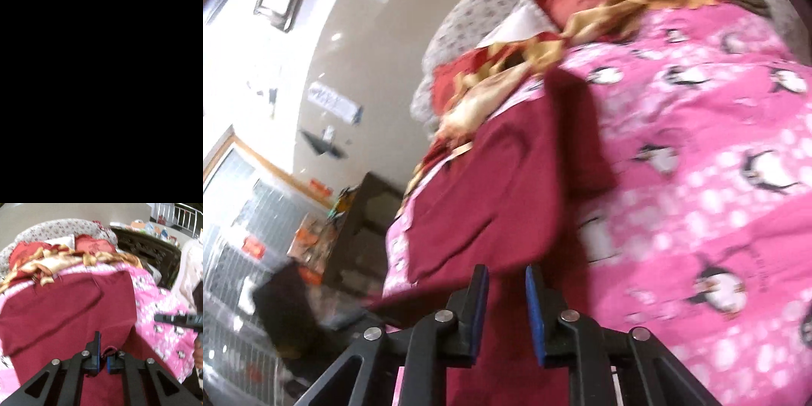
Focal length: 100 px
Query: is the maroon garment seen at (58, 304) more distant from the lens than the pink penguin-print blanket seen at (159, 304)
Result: no
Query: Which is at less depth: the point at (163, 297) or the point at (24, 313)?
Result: Pretty sure it's the point at (24, 313).
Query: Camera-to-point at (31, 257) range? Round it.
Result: Depth: 39 cm.
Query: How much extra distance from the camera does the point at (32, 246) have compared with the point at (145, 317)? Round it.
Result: 16 cm.
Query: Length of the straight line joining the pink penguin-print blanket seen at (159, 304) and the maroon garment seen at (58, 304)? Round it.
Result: Best guess: 38 cm.
